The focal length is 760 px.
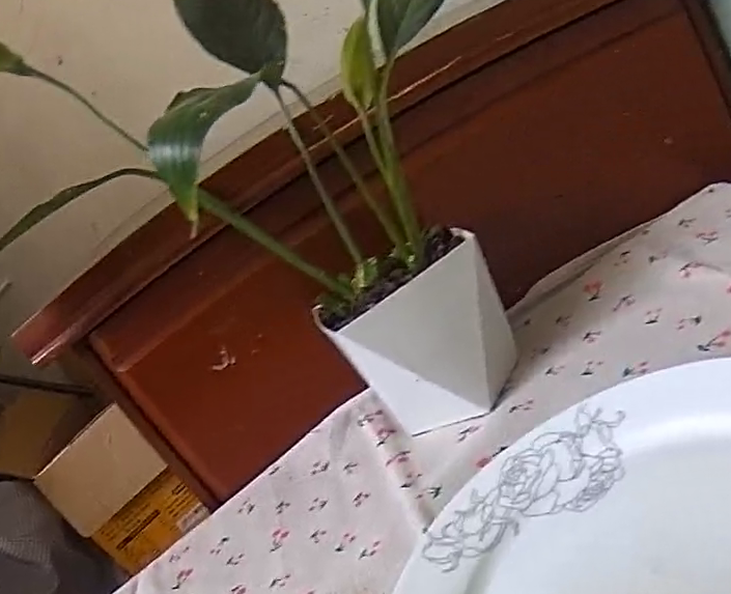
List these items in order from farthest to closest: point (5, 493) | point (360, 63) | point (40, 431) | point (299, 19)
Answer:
point (299, 19)
point (40, 431)
point (5, 493)
point (360, 63)

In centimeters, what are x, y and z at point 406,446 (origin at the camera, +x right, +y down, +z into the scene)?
(2.3, 8.4, 43.0)

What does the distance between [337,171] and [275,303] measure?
0.088 metres

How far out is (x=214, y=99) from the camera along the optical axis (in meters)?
0.263

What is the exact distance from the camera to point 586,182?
0.487m

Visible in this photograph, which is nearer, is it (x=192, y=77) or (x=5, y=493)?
(x=5, y=493)

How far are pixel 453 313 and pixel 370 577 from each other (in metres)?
0.139

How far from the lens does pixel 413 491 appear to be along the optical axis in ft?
1.218

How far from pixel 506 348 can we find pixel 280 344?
0.470 feet

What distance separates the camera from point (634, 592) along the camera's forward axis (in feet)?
0.752

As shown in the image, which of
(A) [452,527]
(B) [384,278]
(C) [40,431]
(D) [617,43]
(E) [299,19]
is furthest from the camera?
(E) [299,19]

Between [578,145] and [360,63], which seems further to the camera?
[578,145]

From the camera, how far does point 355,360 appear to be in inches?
15.69

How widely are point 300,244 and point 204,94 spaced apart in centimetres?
19.7

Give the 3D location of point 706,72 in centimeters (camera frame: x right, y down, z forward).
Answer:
(22.0, -16.3, 47.8)

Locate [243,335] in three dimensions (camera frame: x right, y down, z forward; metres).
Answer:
(-0.076, 0.022, 0.476)

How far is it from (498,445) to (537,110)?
0.724 feet

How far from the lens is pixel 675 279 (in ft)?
1.345

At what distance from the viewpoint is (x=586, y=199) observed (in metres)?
0.490

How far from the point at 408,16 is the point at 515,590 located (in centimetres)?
30.2

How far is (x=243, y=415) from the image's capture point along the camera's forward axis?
0.489 meters

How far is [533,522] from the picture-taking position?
0.290m

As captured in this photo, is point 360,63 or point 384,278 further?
point 384,278
